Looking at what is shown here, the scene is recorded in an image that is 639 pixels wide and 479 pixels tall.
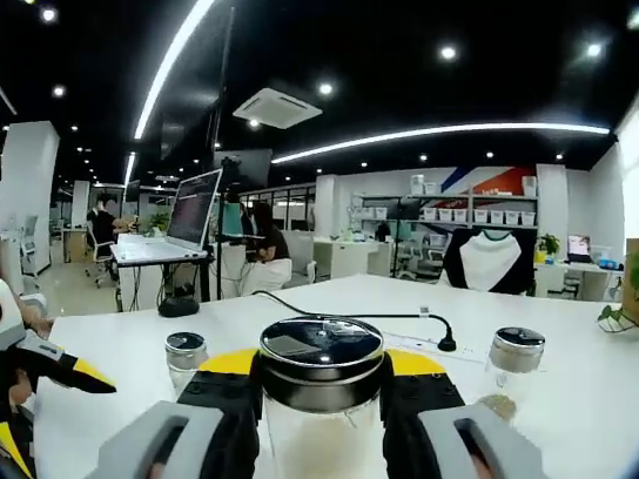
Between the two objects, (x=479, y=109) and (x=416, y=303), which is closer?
(x=416, y=303)

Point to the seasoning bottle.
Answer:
[322, 429]

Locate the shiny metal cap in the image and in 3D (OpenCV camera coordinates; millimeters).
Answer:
(322,352), at (1, 44, 89)

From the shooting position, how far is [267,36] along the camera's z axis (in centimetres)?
184.6

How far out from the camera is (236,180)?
1.843 meters

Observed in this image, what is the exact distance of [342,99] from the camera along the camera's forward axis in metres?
3.147

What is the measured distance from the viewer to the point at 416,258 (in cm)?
453.8

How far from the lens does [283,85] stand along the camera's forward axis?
97.89 inches

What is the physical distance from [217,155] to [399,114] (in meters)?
2.949

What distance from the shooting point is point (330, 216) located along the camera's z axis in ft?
18.426

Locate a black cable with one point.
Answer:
(349, 316)

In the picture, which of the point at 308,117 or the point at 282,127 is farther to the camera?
the point at 282,127

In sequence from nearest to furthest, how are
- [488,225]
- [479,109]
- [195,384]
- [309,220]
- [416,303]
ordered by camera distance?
1. [195,384]
2. [416,303]
3. [479,109]
4. [488,225]
5. [309,220]

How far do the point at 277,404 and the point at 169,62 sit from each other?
2.763 m

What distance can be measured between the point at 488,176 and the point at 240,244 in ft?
15.549

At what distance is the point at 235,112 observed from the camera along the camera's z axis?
290.3cm

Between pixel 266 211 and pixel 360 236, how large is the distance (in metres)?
2.429

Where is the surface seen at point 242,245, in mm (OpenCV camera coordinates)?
(-664, 55, 2075)

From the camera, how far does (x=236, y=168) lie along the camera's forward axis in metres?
1.856

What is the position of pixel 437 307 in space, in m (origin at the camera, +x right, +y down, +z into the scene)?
(0.337, 0.193, 0.634)
